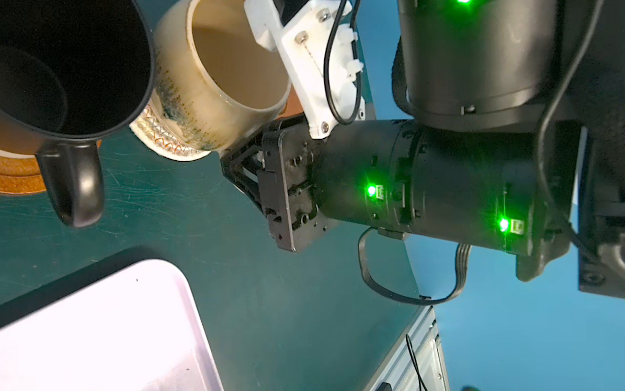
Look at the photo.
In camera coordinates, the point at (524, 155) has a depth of 5.6 inches.
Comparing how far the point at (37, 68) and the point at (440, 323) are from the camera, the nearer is the point at (37, 68).
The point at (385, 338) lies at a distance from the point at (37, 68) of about 20.5 inches.
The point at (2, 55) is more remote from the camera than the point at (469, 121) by 2.7 inches.
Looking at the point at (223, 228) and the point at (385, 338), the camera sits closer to the point at (223, 228).
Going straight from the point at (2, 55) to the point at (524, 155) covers 11.2 inches.
